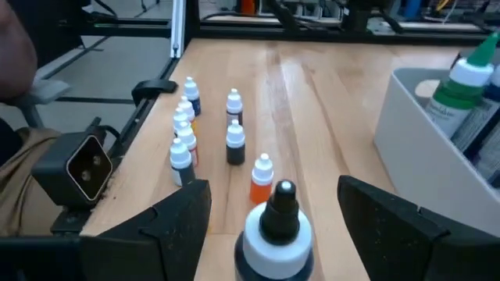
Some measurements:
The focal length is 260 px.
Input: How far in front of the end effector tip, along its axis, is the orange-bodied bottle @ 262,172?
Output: About 8.6 centimeters.
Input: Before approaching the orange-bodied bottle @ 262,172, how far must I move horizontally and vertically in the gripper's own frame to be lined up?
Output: Left 0.1 centimeters; down 3.9 centimeters.
